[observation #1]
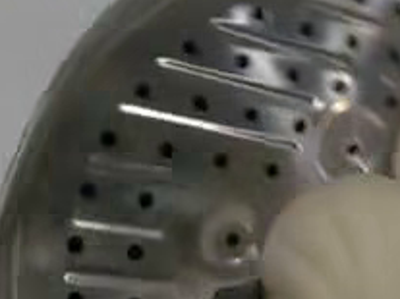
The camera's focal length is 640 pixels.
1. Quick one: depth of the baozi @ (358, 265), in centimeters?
Approx. 21.4 centimeters.
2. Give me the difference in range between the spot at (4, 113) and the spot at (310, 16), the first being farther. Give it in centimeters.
Approx. 12.0 centimeters.
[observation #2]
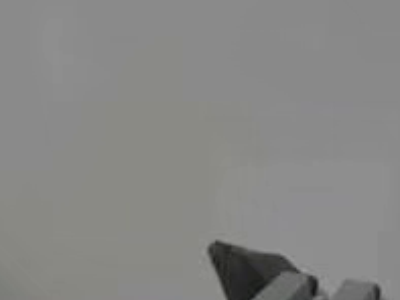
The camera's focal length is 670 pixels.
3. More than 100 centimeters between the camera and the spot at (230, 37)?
No.
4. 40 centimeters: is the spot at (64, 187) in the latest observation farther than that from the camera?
Yes.
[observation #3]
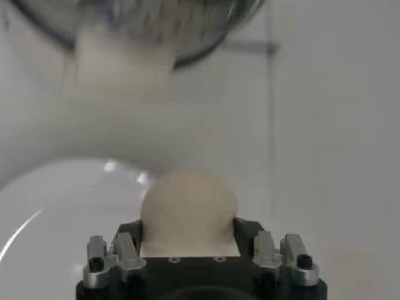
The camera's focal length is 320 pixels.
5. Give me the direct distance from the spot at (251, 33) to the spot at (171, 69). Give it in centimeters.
Approx. 36.3 centimeters.
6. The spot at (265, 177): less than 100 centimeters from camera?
Yes.
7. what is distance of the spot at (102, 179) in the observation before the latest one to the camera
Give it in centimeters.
Approx. 74.4 centimeters.
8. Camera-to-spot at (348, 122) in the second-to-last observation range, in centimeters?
Approx. 72.8 centimeters.
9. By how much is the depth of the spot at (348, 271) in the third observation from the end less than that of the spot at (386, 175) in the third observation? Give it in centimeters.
49.9 centimeters.
